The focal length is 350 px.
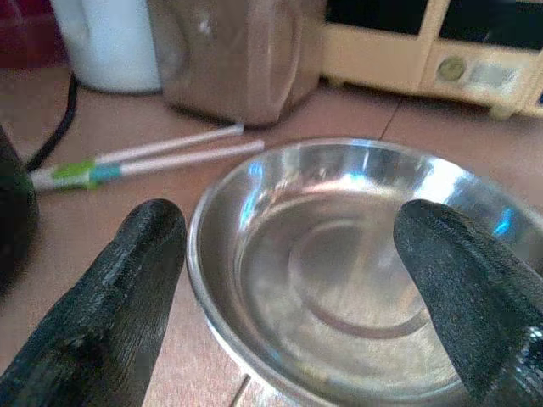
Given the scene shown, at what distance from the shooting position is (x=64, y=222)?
0.194m

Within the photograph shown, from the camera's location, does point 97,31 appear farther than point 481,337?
Yes

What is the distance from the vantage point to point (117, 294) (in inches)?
2.47

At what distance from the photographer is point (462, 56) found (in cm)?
26.8

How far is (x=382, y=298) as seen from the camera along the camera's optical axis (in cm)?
16.6

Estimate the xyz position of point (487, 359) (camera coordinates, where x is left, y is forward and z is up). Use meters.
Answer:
(-0.041, 0.065, -0.030)

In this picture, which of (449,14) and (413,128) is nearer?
(449,14)

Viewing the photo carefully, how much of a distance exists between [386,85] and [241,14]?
15.2cm

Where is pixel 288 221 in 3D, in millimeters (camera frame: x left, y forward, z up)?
(-8, 197, -11)

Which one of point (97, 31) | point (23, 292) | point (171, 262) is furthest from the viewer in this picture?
point (97, 31)

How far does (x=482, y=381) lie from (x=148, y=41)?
12.49 inches

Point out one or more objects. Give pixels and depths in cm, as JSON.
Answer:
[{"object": "bowl", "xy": [339, 272], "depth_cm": 17.5}]

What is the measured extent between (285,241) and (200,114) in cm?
15.7

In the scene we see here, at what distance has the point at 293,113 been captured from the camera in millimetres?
304

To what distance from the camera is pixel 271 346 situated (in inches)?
5.57

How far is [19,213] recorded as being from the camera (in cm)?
15.4

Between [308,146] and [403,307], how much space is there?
0.103 meters

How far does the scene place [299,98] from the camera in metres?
0.292
